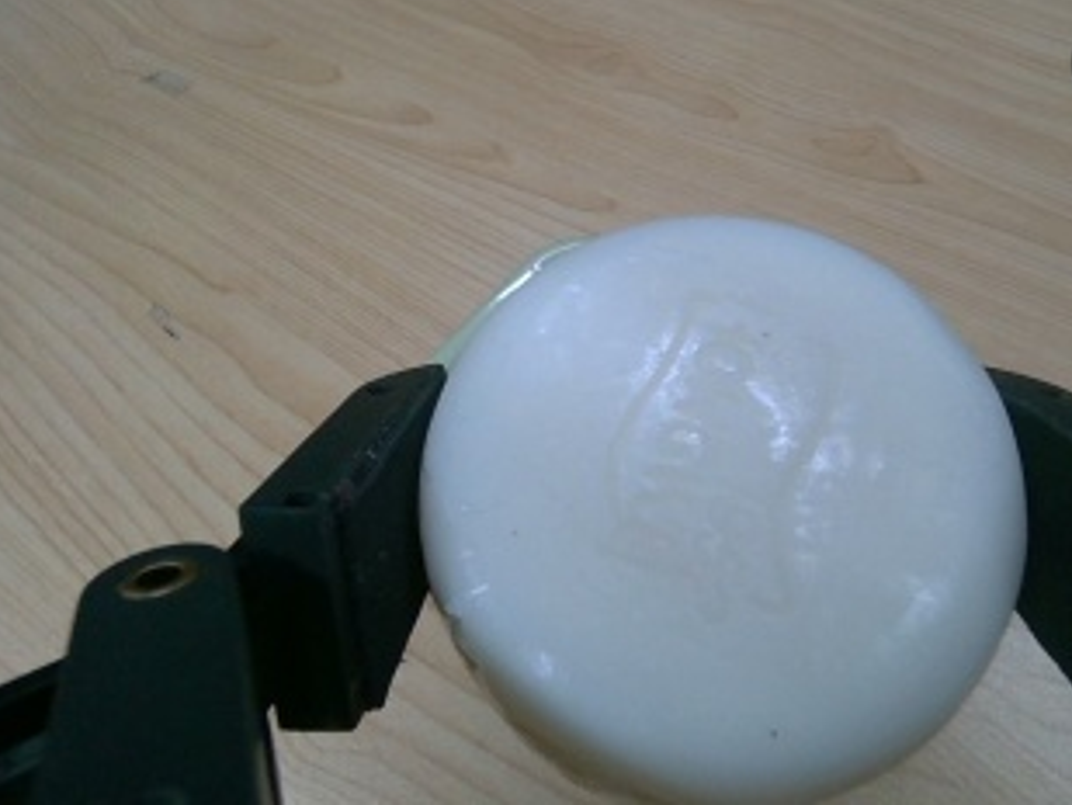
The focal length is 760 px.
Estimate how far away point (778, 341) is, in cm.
7.8
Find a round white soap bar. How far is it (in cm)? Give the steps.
Location: (726, 501)
Opposite edges: (421, 510), (1021, 510)
Apparent span = 1021 − 421 = 600 px
True span ≈ 6.1 cm
Distance = focal length × true span ÷ apparent span = 760 × 6.1 ÷ 600 = 7.7 cm
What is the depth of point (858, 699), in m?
0.067
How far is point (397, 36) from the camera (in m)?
0.306
